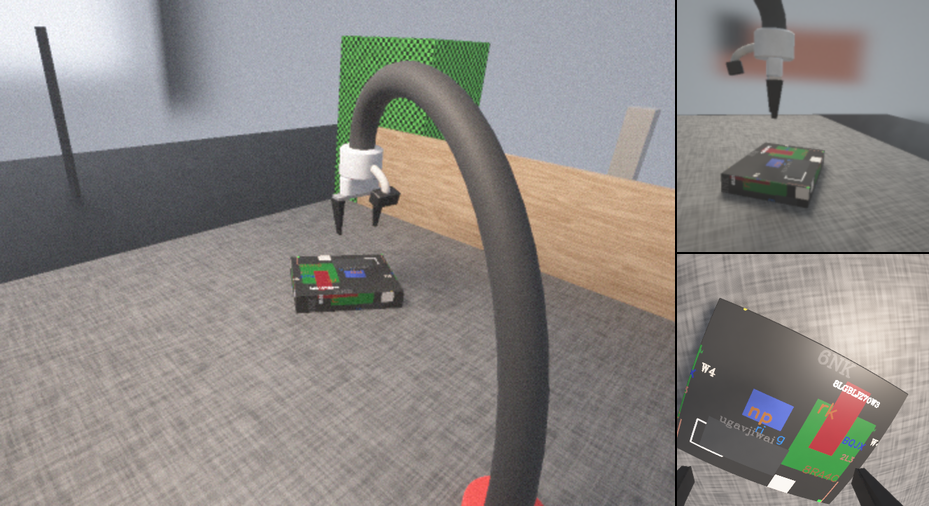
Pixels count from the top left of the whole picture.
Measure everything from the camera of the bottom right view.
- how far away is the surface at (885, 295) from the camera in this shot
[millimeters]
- ~205 mm
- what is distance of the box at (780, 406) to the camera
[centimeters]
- ~18.3 cm
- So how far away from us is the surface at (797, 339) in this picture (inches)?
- ~6.7 in
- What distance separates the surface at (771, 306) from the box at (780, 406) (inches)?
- ~3.9 in
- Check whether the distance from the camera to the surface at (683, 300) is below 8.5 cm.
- no
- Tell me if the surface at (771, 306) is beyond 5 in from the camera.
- yes
